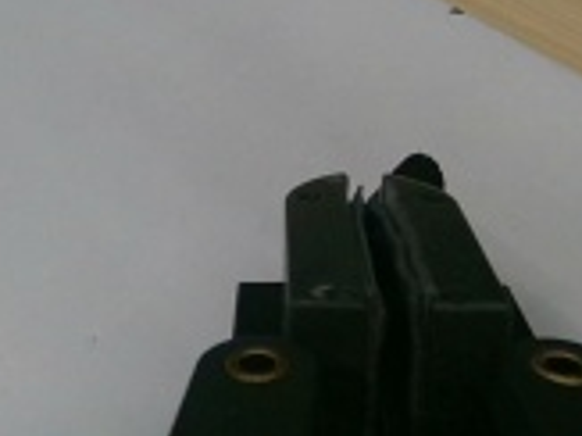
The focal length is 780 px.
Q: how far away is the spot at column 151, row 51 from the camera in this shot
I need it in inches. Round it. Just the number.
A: 8
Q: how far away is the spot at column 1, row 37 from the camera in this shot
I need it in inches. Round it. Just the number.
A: 8
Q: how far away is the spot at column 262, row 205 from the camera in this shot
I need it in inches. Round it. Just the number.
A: 7
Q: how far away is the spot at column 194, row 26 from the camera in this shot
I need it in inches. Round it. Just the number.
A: 8
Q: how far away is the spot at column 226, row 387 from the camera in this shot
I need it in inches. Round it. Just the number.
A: 3
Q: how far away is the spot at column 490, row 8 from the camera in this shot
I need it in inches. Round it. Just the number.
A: 10
